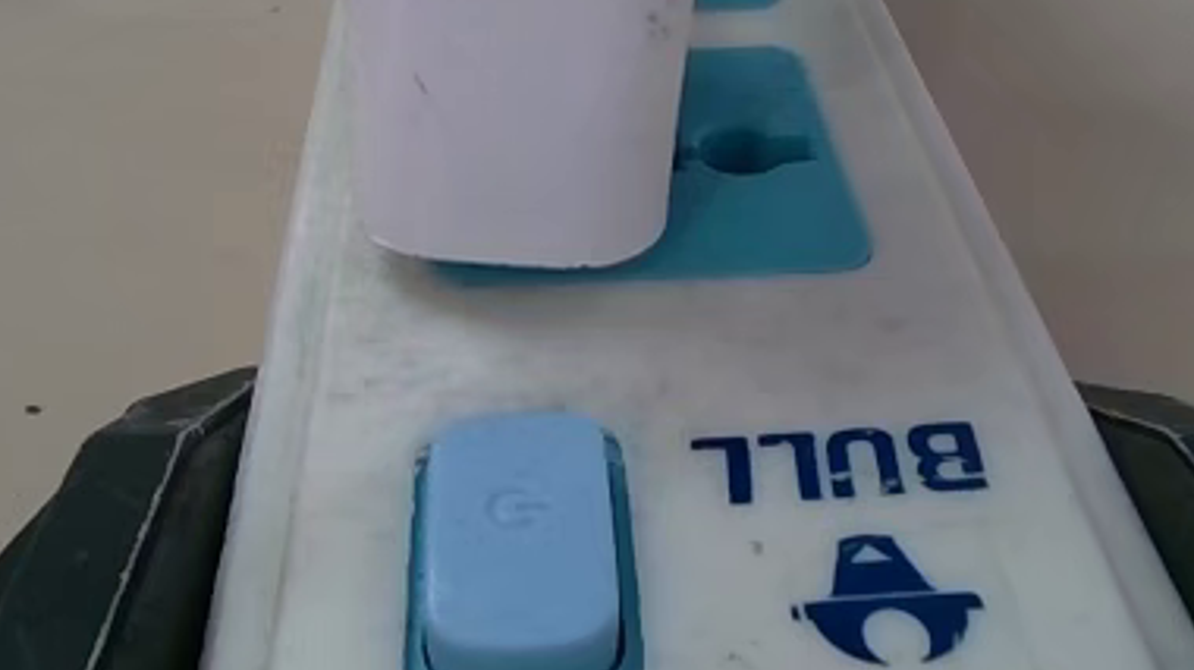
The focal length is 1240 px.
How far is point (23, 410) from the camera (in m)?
0.14
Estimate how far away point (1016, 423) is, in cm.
8.0
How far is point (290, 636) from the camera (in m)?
0.07
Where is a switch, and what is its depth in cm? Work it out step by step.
Pixel: (520, 574)
Edge pixels: (419, 555), (617, 555)
Apparent span = 617 - 419 = 198 px
Actual span: about 1.1 cm
Distance from the camera = focal length * actual span / apparent span = 1240 * 1.1 / 198 = 6.9 cm
